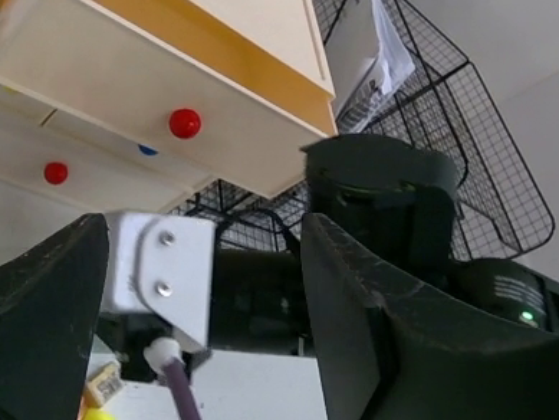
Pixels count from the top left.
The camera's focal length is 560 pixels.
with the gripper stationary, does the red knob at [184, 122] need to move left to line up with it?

no

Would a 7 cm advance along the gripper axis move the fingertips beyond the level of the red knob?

no

